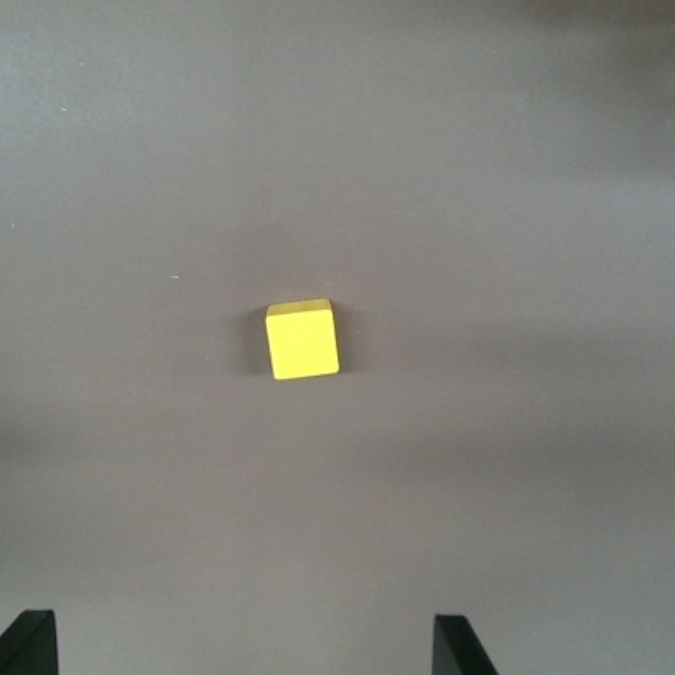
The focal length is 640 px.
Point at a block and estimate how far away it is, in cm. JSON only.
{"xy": [301, 341], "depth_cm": 47.3}
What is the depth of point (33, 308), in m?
0.52
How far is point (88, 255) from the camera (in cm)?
50.3
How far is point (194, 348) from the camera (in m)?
0.53
